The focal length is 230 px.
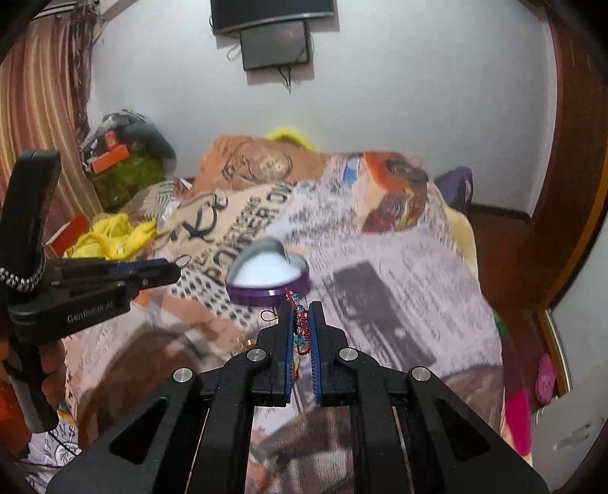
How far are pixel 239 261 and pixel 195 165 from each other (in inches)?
62.94

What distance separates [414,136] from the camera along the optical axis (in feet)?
3.96

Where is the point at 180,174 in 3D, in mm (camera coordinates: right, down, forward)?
(-924, -615, 1643)

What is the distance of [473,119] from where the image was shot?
100.7 cm

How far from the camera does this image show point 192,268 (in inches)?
12.31

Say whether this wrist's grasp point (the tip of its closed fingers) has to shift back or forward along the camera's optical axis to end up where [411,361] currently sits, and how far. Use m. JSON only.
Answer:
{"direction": "forward", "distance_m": 0.055}

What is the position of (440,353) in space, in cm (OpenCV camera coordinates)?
(14.3, 10.3, 18.6)

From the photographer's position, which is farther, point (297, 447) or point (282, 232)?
point (282, 232)

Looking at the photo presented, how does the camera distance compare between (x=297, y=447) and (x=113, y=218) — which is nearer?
(x=297, y=447)

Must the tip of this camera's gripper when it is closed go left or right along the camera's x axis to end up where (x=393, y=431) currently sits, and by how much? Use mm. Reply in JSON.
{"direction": "right", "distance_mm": 24}

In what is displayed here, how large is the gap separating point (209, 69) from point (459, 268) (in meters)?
1.66

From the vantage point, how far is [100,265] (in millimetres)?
145

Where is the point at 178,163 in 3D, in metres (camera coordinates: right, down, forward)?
(-0.920, -0.685, 1.582)

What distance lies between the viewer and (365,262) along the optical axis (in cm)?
31.1

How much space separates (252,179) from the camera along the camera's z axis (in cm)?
61.9

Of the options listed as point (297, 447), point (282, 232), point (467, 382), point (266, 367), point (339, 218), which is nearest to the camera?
point (266, 367)

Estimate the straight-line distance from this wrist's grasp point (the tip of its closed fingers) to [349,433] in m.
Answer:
0.12

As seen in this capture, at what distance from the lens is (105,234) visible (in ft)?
1.76

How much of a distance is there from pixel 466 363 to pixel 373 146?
55.68 inches

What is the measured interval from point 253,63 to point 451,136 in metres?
1.29

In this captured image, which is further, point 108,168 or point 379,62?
point 108,168

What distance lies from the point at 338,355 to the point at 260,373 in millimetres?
28

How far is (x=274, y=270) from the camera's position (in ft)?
0.95

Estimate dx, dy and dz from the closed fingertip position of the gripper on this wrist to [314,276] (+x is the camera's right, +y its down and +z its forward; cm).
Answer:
(2.2, -0.4, 17.8)

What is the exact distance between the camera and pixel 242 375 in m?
0.07

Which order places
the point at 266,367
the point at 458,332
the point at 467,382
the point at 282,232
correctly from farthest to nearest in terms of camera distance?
1. the point at 282,232
2. the point at 458,332
3. the point at 467,382
4. the point at 266,367

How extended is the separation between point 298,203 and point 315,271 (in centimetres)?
15.8
